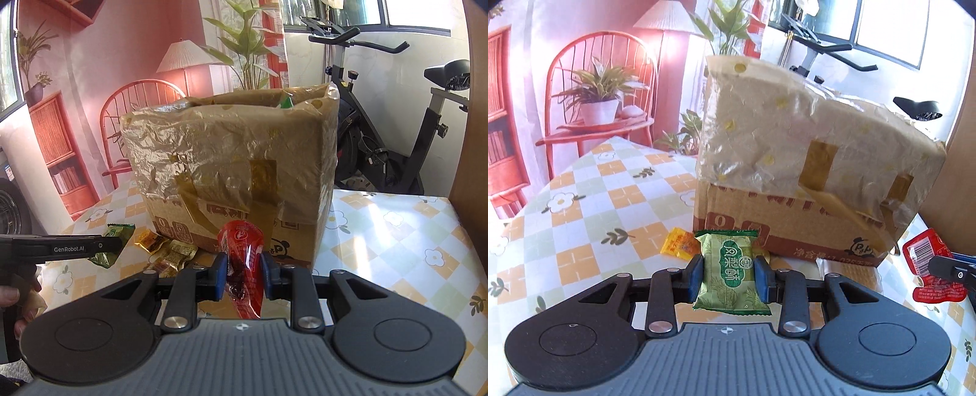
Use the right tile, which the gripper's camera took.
- distance between the table seen at column 579, row 219 and the green pack seen at column 730, row 271 (metres): 0.28
- the red chair seen at column 592, row 135 z-depth (metres): 0.69
- range to the spot at pixel column 785, row 138 (metres): 0.21
- distance from the yellow pack seen at column 679, row 245 to the spot at pixel column 898, row 229 (metres): 0.30
- distant one of the yellow pack seen at column 679, row 245, the green pack seen at column 730, row 271: yellow pack
- the spot at pixel column 796, row 114 distance to camera (metres): 0.19
- the spot at pixel column 549, row 96 depth (from camera) (metres): 0.50
- the table seen at column 579, row 219 distance from viewpoint (metres): 0.29
